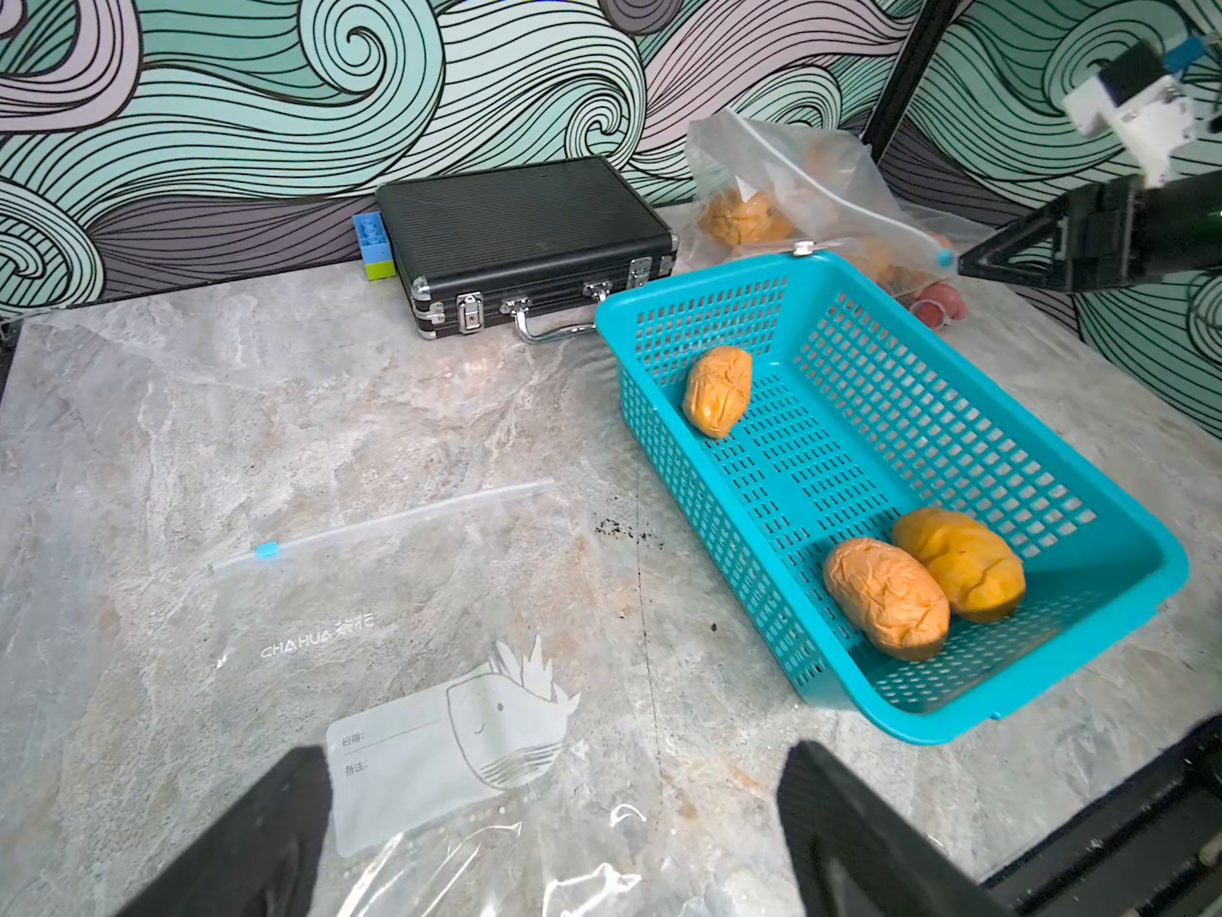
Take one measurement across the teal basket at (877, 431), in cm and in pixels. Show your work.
Actual size ≈ 36.2 cm
Edge pixels: (749, 259), (1038, 693)
Apparent size = √((1038 - 749)² + (693 - 259)²) = 521 px
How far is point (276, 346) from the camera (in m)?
0.527
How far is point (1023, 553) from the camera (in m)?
0.390
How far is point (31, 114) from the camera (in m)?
0.456
